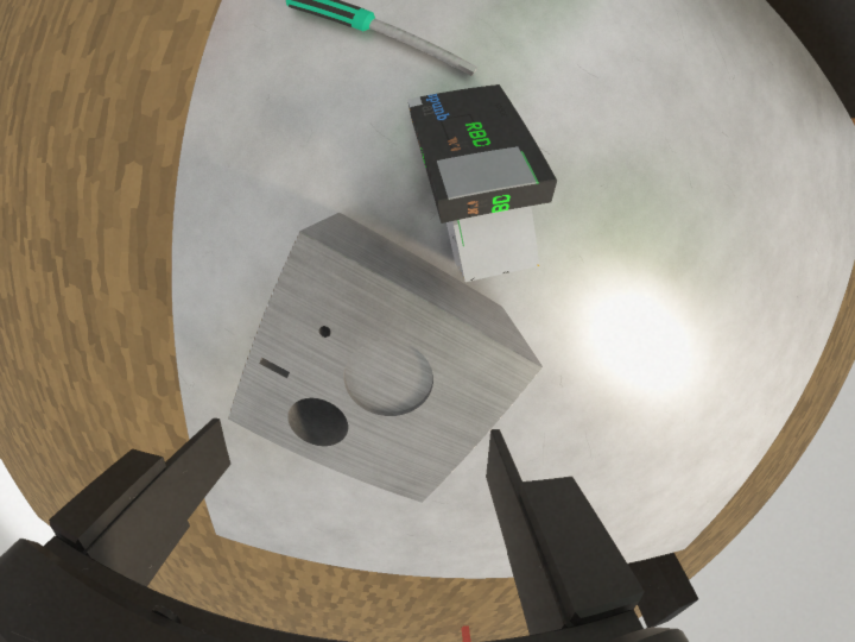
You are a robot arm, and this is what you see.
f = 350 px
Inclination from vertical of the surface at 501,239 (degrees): 90 degrees
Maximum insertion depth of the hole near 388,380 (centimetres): 0.3 cm
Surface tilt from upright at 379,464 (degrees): 90 degrees
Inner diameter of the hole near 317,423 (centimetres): 3.1 cm
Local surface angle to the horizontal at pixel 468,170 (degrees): 43 degrees
